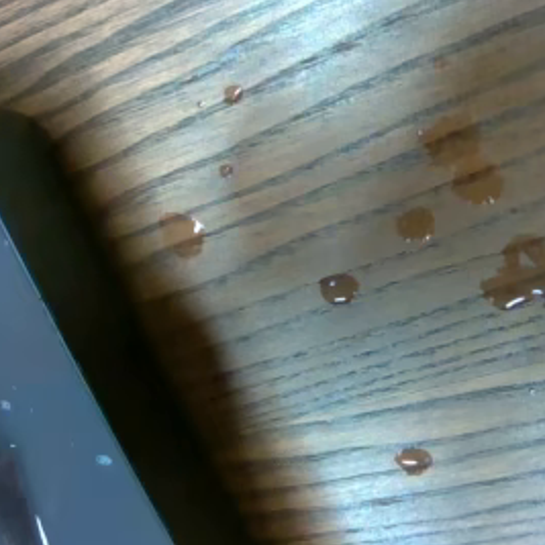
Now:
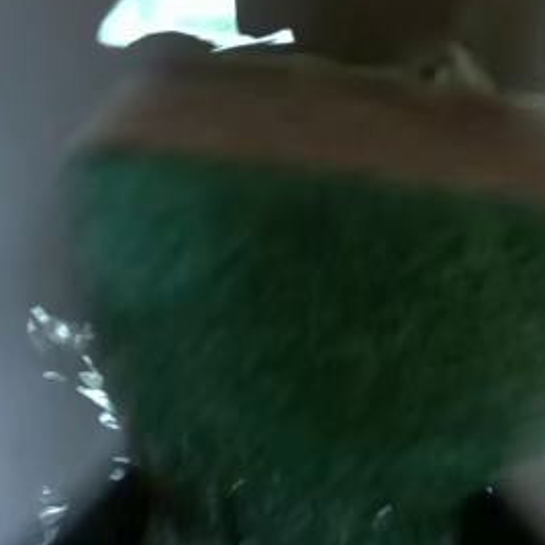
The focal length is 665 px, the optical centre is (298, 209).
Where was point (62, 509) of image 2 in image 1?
out of view
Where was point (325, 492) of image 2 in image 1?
out of view
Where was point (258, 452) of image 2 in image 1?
out of view
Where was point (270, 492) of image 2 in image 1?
out of view
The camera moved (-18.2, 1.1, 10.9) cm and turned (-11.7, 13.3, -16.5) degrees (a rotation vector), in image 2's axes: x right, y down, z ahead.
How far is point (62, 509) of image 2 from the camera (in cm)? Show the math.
Match in image 1: out of view, so can't triangulate
Depth by eye ~ 10.2 cm
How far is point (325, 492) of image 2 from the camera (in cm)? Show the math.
Match in image 1: out of view, so can't triangulate
Depth by eye ~ 6.5 cm
